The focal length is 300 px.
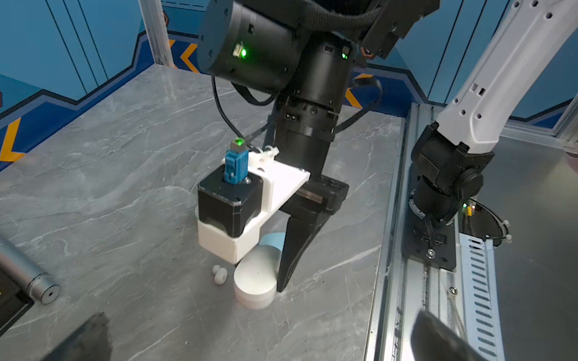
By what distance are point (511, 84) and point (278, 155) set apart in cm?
29.3

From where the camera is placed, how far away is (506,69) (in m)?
0.354

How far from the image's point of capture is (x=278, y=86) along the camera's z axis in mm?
223

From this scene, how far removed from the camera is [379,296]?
0.436 meters

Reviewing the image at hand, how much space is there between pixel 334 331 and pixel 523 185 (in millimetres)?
436

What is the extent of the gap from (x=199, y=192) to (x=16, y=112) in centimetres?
66.0

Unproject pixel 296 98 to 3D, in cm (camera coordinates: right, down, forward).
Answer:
(0.5, -6.2, 23.9)

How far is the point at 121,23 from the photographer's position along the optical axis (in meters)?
0.746

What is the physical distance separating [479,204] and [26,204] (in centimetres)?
77.4

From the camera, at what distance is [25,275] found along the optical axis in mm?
384

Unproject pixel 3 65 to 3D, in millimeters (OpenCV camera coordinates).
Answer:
(-550, -206, 523)

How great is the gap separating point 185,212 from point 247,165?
0.364m

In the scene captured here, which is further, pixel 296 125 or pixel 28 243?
pixel 28 243

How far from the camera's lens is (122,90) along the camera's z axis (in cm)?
74.8

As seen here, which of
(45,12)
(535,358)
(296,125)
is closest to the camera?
(296,125)

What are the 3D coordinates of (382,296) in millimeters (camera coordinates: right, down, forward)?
(123, 144, 437)

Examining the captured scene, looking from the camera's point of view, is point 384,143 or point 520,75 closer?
point 520,75

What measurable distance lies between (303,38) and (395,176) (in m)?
0.423

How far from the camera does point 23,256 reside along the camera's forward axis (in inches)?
16.10

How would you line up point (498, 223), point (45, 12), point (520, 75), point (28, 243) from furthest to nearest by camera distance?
1. point (45, 12)
2. point (498, 223)
3. point (28, 243)
4. point (520, 75)

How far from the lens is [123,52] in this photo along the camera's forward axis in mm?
776

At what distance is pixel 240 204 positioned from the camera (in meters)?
0.165

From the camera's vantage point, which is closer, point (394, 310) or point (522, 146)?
point (394, 310)
